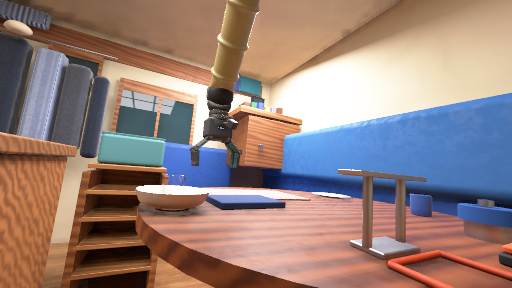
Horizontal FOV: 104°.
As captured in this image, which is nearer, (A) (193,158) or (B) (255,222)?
(B) (255,222)

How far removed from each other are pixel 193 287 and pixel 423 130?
1.789 metres

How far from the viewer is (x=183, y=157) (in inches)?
91.64

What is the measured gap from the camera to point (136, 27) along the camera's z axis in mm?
2136

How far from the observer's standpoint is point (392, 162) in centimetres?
122.2

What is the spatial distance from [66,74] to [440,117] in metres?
2.799

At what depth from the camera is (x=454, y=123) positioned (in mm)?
991

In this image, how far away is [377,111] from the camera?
5.269 feet

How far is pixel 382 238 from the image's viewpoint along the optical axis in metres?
0.437

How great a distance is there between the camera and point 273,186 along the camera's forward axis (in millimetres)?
2485

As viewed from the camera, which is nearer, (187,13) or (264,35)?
(187,13)

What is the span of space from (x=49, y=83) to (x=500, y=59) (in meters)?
3.138

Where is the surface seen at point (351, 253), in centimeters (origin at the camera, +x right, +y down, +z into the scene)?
(17.3, 19.8, 36.7)

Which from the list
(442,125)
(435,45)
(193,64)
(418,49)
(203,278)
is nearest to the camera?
(203,278)

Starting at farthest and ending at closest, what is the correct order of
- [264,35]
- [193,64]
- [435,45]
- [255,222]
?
[193,64] → [264,35] → [435,45] → [255,222]

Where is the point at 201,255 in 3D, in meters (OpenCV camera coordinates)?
(-0.085, 0.174, 0.316)

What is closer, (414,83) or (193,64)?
(414,83)

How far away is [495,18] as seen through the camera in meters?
1.087

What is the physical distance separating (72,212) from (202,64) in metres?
2.234

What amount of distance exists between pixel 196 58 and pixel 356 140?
7.252ft

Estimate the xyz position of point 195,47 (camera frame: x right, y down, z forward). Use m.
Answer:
(-0.718, -1.146, 2.409)

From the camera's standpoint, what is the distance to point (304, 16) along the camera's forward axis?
179.3cm

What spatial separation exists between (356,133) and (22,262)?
74.51 inches
